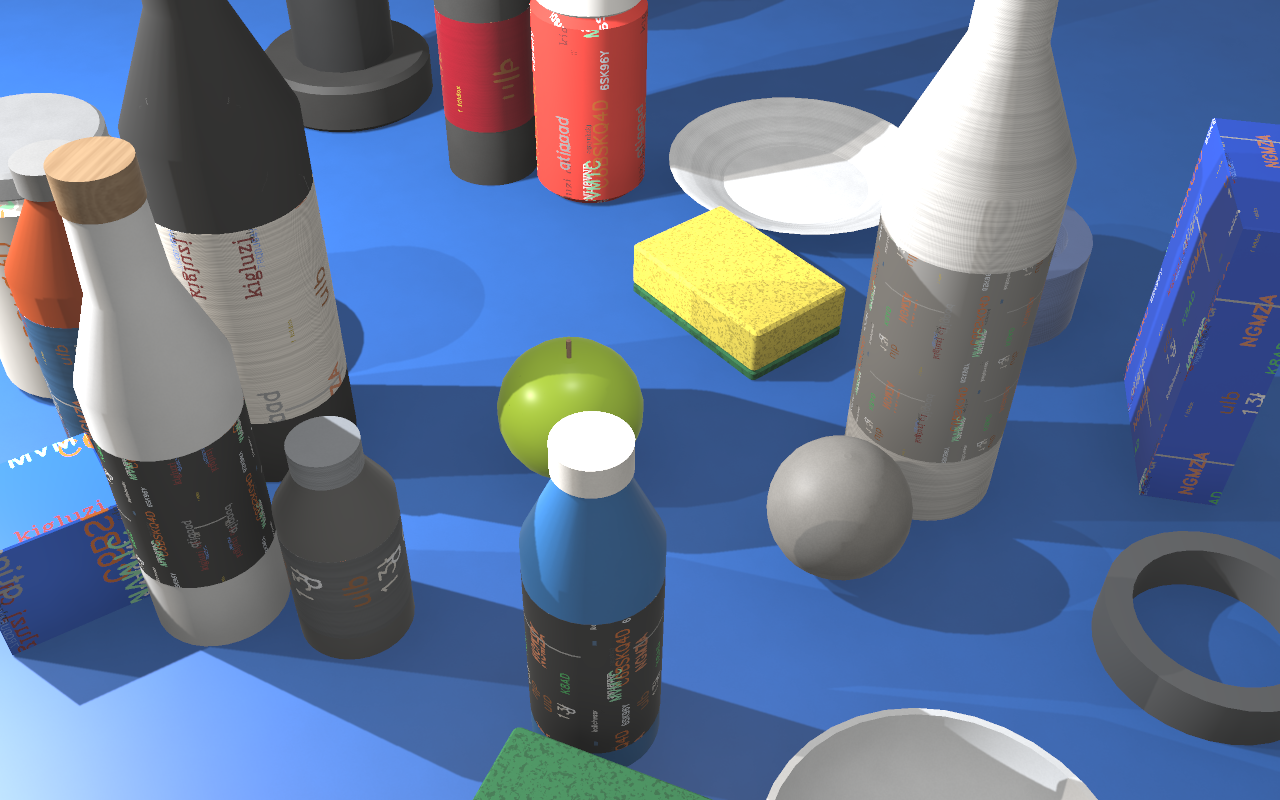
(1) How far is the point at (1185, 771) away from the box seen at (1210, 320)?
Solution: 196mm
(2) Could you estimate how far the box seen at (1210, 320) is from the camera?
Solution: 577mm
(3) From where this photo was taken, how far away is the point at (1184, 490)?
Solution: 644mm
